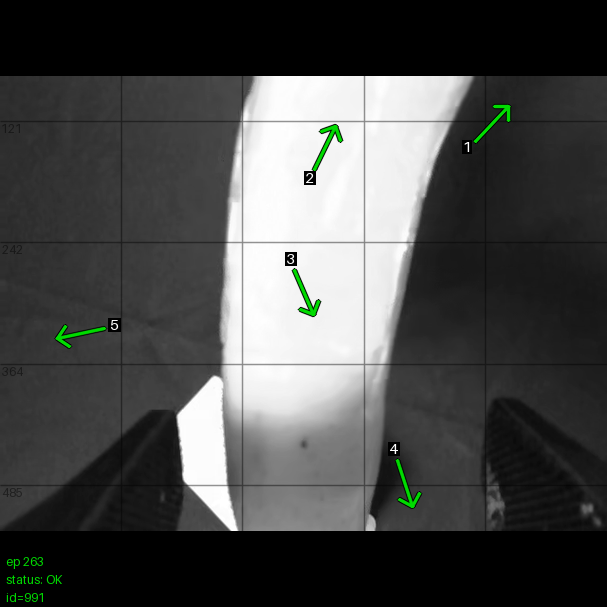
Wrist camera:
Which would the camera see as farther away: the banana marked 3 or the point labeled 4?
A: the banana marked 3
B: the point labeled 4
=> B: the point labeled 4
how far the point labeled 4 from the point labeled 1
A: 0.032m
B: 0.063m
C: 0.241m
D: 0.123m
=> C: 0.241m
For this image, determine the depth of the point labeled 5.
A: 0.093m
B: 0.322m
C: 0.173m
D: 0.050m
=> B: 0.322m
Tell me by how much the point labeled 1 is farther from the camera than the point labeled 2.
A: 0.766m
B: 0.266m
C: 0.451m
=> B: 0.266m
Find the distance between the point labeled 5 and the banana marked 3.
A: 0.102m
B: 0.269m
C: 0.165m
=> B: 0.269m
